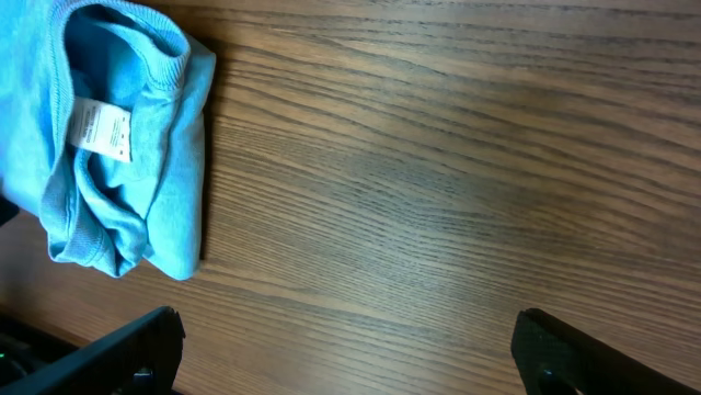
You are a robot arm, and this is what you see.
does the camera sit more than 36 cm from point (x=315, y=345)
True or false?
False.
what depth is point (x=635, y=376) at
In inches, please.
Somewhere near 2.3 in.
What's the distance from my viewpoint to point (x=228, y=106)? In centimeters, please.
It's about 20.9 cm away.
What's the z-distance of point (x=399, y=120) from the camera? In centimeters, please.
The depth is 18.0 cm.
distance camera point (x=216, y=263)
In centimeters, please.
Point (x=216, y=263) sits about 27.1 cm away.
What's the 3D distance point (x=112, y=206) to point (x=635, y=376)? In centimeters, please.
Straight line: 23.9 cm.
